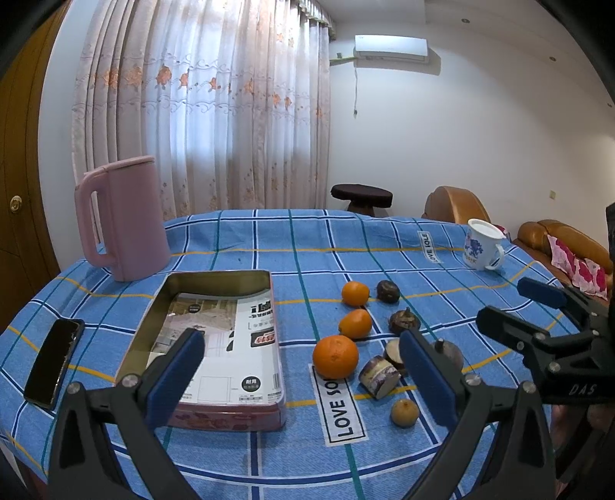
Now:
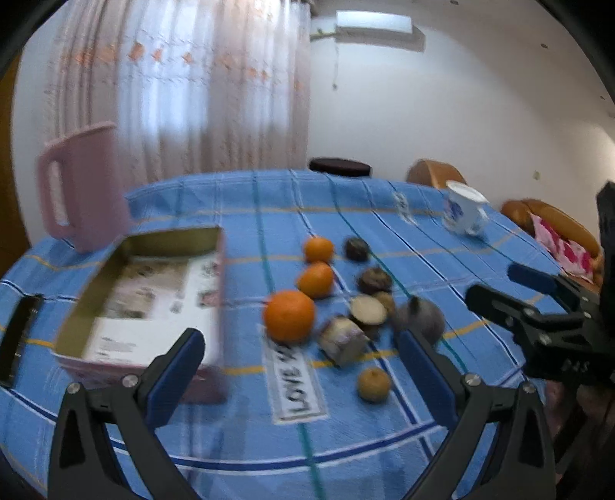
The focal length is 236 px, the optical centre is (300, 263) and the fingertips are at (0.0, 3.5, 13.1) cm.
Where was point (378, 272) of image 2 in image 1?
[408, 314]
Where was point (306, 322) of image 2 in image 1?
[350, 363]
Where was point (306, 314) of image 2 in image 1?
[351, 356]
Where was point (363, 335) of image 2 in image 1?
[397, 373]
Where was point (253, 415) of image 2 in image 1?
[307, 440]
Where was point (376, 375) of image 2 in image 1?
[407, 405]
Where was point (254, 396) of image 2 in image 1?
[307, 424]
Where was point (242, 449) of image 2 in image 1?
[299, 466]
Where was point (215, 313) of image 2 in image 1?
[268, 353]
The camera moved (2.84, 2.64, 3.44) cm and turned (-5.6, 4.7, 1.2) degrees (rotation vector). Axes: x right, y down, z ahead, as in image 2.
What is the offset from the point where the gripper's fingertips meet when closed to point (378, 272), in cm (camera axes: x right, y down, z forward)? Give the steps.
Same point in image 1: (408, 314)
Lens distortion: too large to triangulate
Estimated depth ≈ 25.5 cm
Right of the camera ≈ 8.7 cm
Down from the camera ≈ 1.0 cm
Offset = (right, down, depth) - fingertips = (8.7, 1.0, 25.5) - (0.0, 3.5, 13.1) = (8.7, -2.5, 12.4) cm
If I closed now, would that point be between the fingertips? no
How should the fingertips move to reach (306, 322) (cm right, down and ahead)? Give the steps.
Same point in image 1: (350, 363)
Lens distortion: too large to triangulate
Estimated depth ≈ 18.6 cm
Right of the camera ≈ 0.4 cm
Down from the camera ≈ 4.8 cm
Offset = (right, down, depth) - fingertips = (0.4, 4.8, 18.6) - (0.0, 3.5, 13.1) = (0.4, 1.3, 5.5) cm
If I closed now, would that point be between the fingertips? no
